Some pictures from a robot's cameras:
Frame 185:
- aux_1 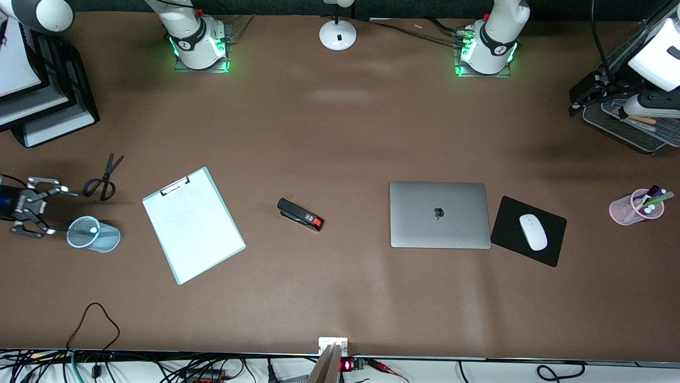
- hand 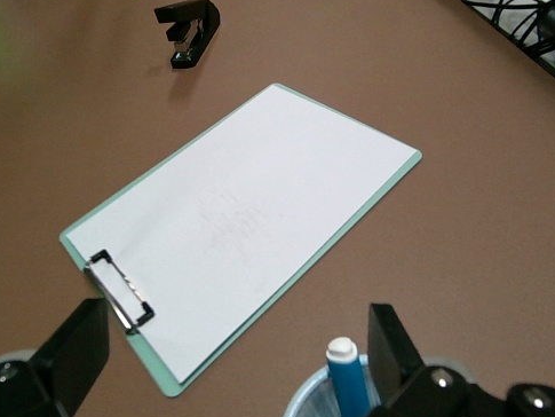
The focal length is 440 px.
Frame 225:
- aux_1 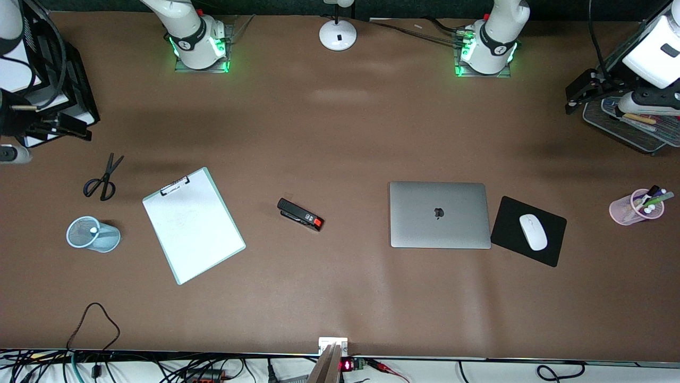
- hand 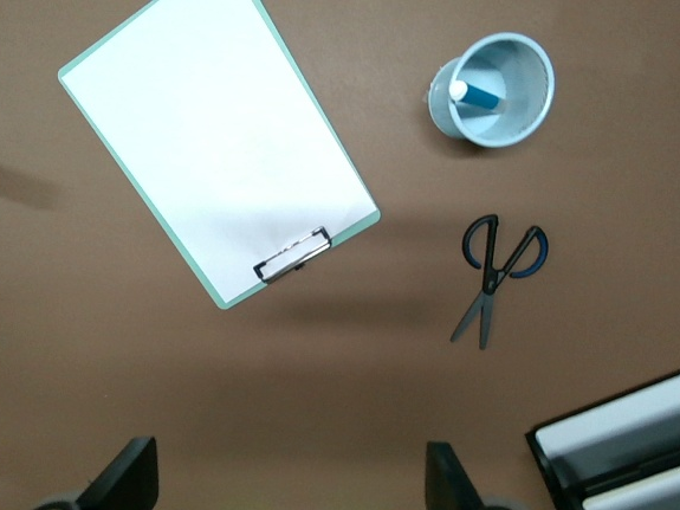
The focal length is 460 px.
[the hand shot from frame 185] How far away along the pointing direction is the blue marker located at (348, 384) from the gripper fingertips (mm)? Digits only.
34
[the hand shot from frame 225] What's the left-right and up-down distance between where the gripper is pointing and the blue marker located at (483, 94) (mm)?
right 157, then up 204
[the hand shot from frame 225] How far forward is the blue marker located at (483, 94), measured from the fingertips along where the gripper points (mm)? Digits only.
275
